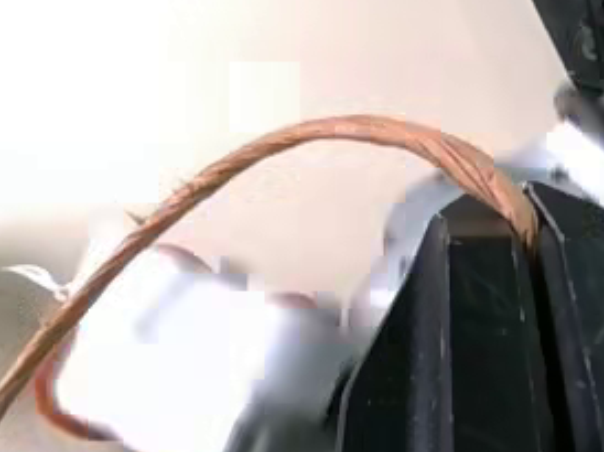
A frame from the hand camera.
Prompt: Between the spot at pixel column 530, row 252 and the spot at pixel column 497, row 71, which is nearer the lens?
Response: the spot at pixel column 530, row 252

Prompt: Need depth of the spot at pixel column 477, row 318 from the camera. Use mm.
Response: 67 mm

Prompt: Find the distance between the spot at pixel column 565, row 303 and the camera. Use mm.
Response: 69 mm

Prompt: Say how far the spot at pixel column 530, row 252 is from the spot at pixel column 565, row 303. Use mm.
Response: 10 mm

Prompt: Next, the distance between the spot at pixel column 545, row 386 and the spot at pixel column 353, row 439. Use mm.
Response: 15 mm

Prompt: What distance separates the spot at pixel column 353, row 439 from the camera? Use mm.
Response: 65 mm

